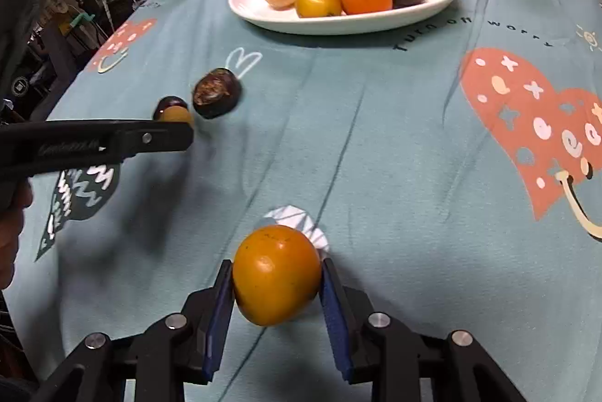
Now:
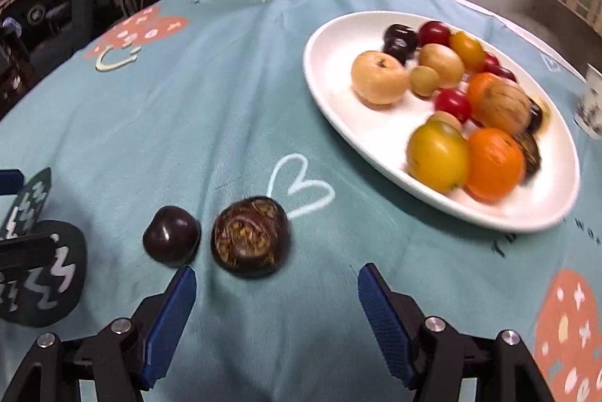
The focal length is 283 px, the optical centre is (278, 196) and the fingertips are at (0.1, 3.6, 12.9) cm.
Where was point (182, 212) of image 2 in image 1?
[173, 97]
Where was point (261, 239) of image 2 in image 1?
[218, 84]
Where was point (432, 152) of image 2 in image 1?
[307, 4]
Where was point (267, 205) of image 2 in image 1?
[219, 70]
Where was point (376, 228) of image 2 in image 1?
[292, 60]
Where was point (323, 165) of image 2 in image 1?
[254, 46]
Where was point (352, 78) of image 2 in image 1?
out of view
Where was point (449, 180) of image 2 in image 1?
[324, 12]
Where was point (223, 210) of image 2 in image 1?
[196, 85]
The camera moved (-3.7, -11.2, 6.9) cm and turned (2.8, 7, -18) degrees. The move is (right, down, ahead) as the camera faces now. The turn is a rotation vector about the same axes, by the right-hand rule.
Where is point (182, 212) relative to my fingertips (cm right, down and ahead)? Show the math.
Match in image 1: (173, 97)
Lens distortion: too large to triangulate
Depth by eye ~ 14.4 cm
Right of the camera ~ -5.1 cm
Down from the camera ~ 0.9 cm
From the fingertips = (right, down, depth) - fingertips = (-5.1, 0.9, 14.4) - (0.1, 3.6, 12.9) = (-5.2, -2.7, 1.5) cm
If I closed now, would that point be between the fingertips? no
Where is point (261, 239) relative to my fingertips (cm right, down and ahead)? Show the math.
Match in image 1: (218, 84)
Lens distortion: too large to triangulate
Depth by eye ~ 13.5 cm
Right of the camera = (x - centre x) * depth / focal length = (261 - 278) * 13.5 / 283 = -0.8 cm
Down from the camera = (y - centre y) * depth / focal length = (239 - 196) * 13.5 / 283 = 2.1 cm
From the fingertips = (right, down, depth) - fingertips = (-0.8, 2.1, 13.5) - (0.1, 3.6, 12.9) = (-0.9, -1.5, 0.6) cm
If I closed now, would that point be between the fingertips? maybe
